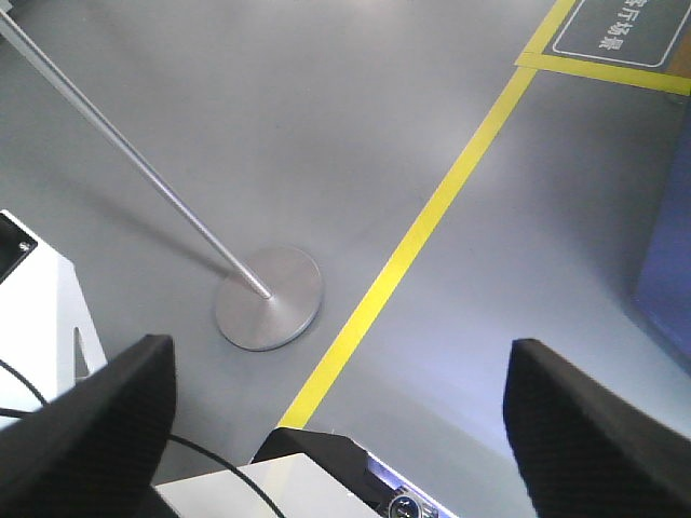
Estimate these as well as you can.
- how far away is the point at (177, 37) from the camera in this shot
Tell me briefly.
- Roughly 2.23 m.
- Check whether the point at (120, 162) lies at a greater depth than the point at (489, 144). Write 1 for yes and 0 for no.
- 1
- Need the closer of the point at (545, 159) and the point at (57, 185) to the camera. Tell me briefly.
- The point at (545, 159) is closer to the camera.
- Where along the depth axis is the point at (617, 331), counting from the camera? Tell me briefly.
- Somewhere near 1.01 m.
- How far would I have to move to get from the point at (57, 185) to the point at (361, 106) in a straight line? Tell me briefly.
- Around 1.18 m.
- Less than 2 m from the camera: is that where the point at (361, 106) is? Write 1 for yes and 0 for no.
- 1
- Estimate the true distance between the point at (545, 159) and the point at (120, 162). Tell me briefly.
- roughly 1.42 m
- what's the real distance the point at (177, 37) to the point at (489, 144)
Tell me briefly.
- roughly 1.51 m
